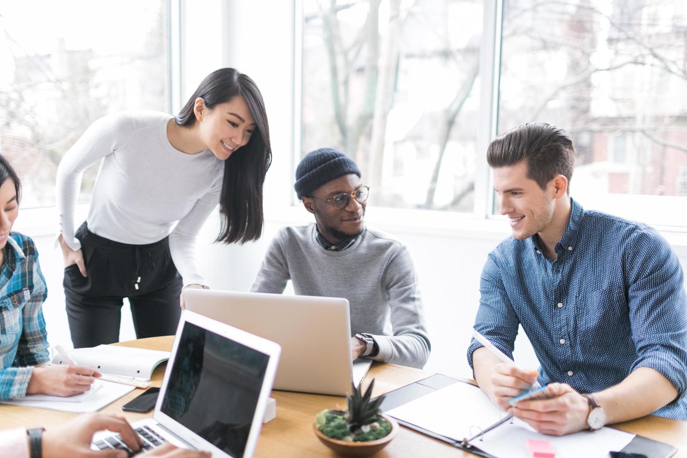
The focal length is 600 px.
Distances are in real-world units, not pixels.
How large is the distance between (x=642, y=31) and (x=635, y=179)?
2.14ft

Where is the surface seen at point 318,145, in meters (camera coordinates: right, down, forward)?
(-0.15, -0.51, 3.66)

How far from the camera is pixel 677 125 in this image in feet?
8.54

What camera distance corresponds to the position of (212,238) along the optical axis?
12.0ft

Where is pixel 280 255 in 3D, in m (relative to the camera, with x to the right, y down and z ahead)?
(-0.22, 0.09, 2.06)

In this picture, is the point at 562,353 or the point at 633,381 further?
the point at 562,353

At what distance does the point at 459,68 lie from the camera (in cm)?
310

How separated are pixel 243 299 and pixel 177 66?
2.64 m

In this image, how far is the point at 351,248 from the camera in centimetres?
200

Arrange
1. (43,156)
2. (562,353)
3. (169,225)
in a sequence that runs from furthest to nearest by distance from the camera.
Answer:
(43,156)
(169,225)
(562,353)

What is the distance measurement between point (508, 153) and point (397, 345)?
61 centimetres

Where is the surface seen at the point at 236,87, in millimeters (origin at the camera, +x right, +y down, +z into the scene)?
(-351, -463, 1957)

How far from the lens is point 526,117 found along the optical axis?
2939 millimetres

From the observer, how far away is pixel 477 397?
54.7 inches

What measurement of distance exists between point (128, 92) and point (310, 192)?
1745mm

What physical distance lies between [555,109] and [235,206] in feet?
5.36

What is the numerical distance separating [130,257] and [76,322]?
29 cm

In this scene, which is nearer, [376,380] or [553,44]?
[376,380]

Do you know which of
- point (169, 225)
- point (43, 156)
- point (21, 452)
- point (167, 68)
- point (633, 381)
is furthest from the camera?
point (167, 68)

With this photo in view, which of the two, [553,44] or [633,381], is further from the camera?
[553,44]

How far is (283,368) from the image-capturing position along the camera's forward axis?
139cm

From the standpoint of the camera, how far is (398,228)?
121 inches

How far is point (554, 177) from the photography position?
5.32 ft
